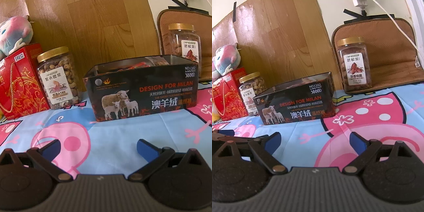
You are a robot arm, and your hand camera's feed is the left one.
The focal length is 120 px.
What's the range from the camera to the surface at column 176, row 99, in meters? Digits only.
0.184
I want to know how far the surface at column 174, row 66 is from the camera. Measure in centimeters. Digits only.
15.8
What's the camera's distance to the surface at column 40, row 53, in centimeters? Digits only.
30.5
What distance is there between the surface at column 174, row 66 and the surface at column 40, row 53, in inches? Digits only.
13.9
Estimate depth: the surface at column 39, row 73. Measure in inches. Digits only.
10.4
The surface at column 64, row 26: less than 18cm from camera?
No
